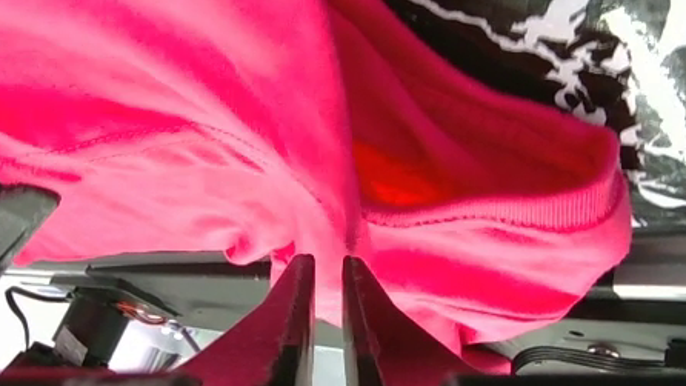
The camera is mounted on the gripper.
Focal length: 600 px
Can you tell how far the pink cloth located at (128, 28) is from the camera (cm)?
Answer: about 14.6 cm
Do I correct left or right to get aligned with the pink cloth?
Answer: left
